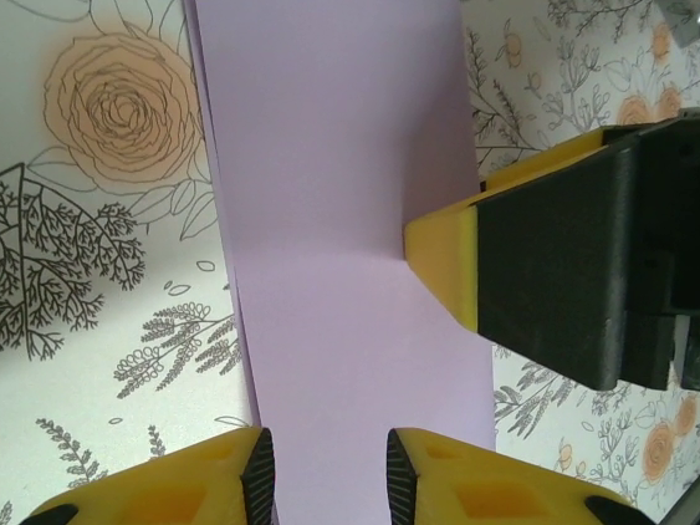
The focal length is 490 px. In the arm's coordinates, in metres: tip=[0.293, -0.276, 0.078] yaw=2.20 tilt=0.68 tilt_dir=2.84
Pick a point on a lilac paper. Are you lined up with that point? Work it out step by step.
Lilac paper: pixel (337, 71)
Spot straight below the gripper: (216, 376)
Error right in the picture ≈ 0.042 m
Error up in the picture ≈ 0.095 m
Picture right, in the arm's axes = (cos(yaw), sin(yaw)) = (cos(2.20), sin(2.20)) = (-0.589, 0.808)
Picture up, in the arm's axes = (-sin(yaw), cos(yaw)) = (-0.808, -0.589)
Move = error right × picture right + error up × picture up = 0.042 × (-0.589, 0.808) + 0.095 × (-0.808, -0.589) = (-0.101, -0.022) m
Target = tip + move = (0.293, -0.276) + (-0.101, -0.022) = (0.192, -0.298) m
Length of the move = √((-0.101)² + (-0.022)²) = 0.103 m
Lined up (within 0.02 m)? 0.103 ≥ 0.02, so no
